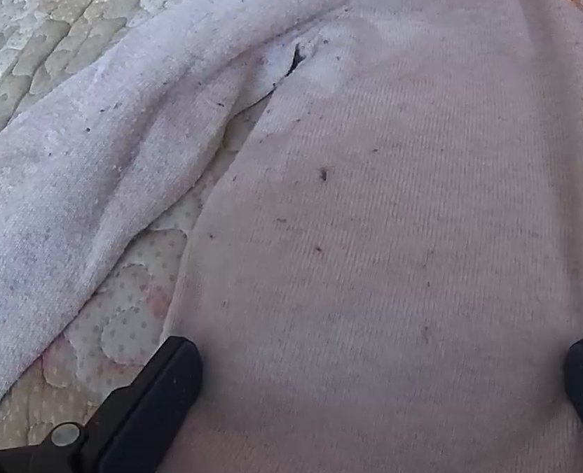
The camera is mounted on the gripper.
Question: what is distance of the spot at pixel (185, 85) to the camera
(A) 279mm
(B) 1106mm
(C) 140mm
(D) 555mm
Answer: C

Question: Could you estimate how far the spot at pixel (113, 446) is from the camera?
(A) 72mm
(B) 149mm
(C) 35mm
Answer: A

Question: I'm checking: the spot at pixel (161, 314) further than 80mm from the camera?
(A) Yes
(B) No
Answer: A

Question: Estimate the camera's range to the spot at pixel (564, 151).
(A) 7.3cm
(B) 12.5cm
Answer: B

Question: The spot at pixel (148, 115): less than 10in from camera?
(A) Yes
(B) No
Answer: A

